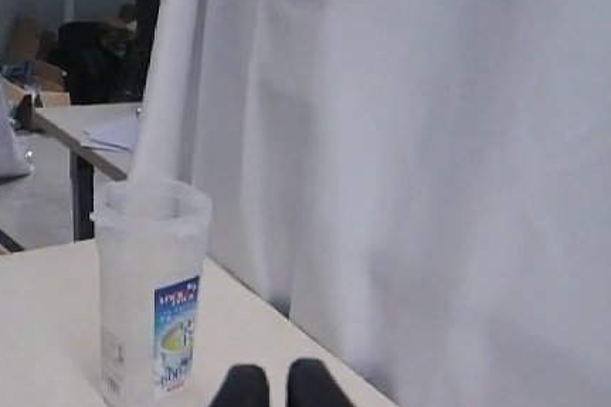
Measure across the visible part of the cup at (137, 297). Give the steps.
Real size ≈ 7.0 cm
Edges: (101, 297), (197, 297)
Size in pixels = 197 − 101 = 96 px
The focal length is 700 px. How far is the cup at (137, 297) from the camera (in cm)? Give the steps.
Depth = focal length × real size ÷ size in pixels = 700 × 7.0 ÷ 96 = 51.0 cm
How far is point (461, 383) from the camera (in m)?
0.545
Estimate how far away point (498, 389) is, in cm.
51.9
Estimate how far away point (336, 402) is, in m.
0.103
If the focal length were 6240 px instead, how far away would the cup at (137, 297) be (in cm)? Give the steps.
Depth = focal length × real size ÷ size in pixels = 6240 × 7.0 ÷ 96 = 455.0 cm
